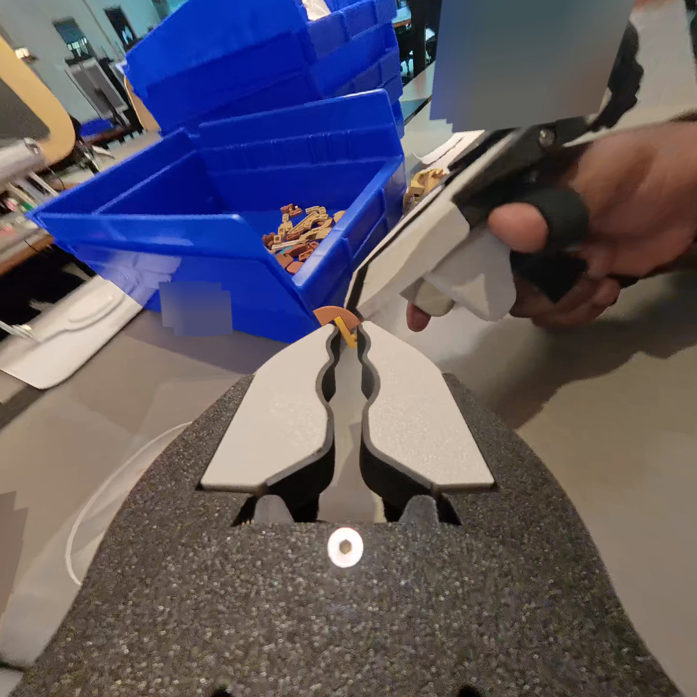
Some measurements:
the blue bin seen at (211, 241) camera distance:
17.7 centimetres.
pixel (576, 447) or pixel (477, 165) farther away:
Pixel (576, 447).
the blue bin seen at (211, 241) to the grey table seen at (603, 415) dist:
25.4 centimetres.
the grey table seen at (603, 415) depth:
17.0 centimetres.
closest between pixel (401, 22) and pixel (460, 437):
Pixel (460, 437).
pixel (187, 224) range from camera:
17.1 centimetres.
